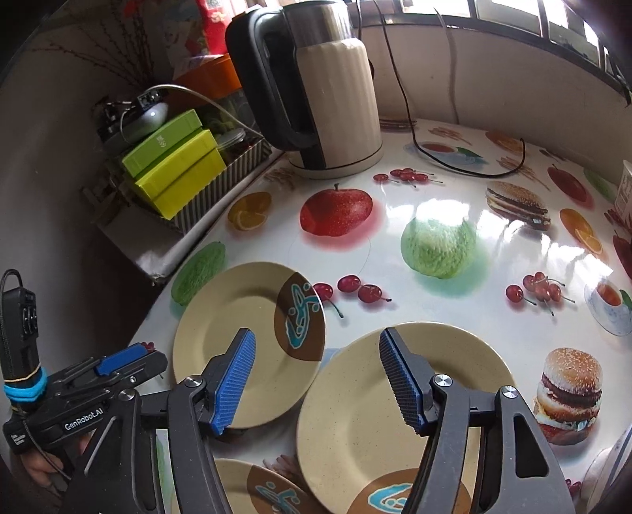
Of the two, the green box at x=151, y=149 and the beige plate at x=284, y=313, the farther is the green box.
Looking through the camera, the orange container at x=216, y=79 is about 307 millimeters away.
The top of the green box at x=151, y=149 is 139 millimeters above the work surface.
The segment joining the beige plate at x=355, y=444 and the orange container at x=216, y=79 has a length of 525 millimeters.
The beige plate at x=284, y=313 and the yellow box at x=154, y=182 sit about 296 millimeters from each other.
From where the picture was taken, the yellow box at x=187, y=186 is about 345 millimeters away.
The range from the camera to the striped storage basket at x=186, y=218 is 325 millimeters.
